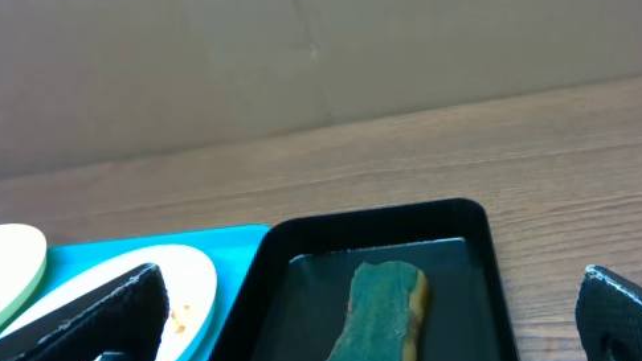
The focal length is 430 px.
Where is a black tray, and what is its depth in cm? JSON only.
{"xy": [283, 324], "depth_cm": 32.1}
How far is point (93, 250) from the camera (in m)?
0.465
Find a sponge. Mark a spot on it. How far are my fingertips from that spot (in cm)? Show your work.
Where the fingertips would meet: at (368, 288), depth ≈ 9.5 cm
Sponge: at (389, 288), depth ≈ 29.8 cm
Ahead = object depth − fingertip depth = 29.8 − 9.5 = 20.3 cm
Right of the fingertips ≈ 1.4 cm
Down from the fingertips ≈ 7.5 cm
Distance = √(ahead² + right² + down²) = √(20.3² + 1.4² + 7.5²) = 21.7 cm
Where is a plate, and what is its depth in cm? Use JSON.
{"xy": [185, 266], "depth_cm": 38.9}
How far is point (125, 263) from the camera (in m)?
0.405
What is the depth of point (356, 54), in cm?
59.9
